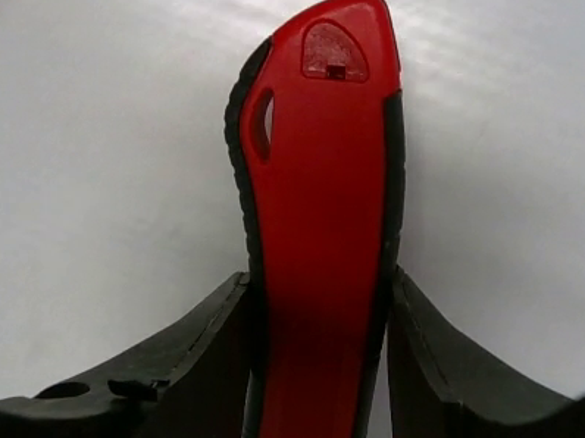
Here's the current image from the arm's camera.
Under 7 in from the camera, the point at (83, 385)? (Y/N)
Y

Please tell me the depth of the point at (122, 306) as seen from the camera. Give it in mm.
~174 mm

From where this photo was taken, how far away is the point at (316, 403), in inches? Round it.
~5 in

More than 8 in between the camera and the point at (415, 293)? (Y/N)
N

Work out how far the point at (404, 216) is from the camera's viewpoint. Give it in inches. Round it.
~6 in

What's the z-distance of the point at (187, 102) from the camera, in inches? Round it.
~6 in

